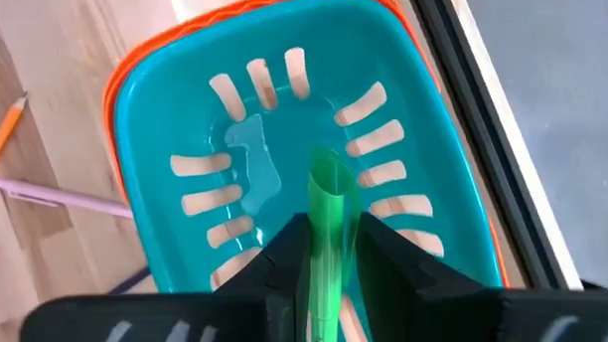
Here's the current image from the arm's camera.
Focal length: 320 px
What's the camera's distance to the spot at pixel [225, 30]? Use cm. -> Looks like 17.2 cm.
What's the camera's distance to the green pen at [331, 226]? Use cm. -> Looks like 10.2 cm.
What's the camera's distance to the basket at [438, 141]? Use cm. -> Looks like 17.4 cm.
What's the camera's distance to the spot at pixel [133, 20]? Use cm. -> Looks like 26.2 cm.
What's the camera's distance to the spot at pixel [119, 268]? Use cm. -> Looks like 25.5 cm.
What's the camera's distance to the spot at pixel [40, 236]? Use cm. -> Looks like 25.4 cm.
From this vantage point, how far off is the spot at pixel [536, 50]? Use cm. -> 62.9 cm, roughly.
